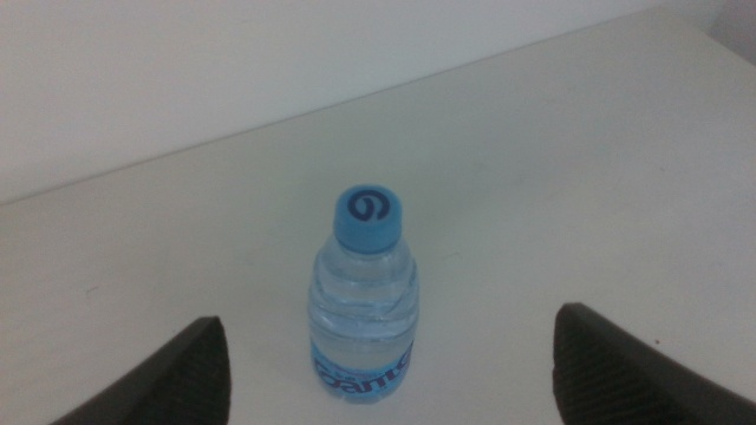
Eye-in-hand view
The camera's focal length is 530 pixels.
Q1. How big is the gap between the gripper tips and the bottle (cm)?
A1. 16.0 centimetres

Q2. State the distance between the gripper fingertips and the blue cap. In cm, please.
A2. 14.0 centimetres

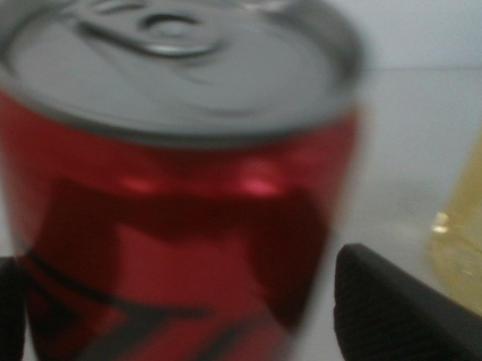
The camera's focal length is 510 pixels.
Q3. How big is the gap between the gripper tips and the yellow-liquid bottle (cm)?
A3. 16.4 centimetres

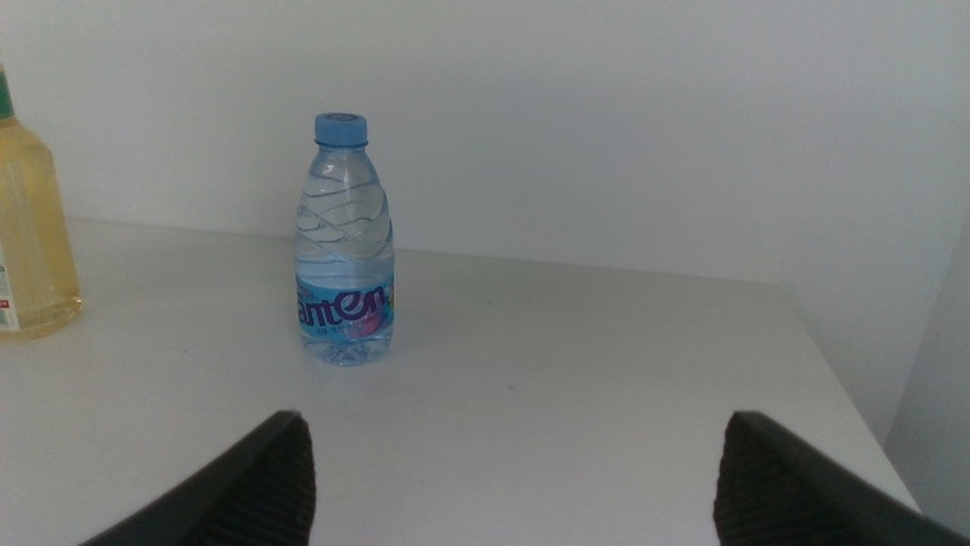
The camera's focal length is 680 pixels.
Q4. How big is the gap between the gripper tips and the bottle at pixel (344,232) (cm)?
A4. 34.4 centimetres

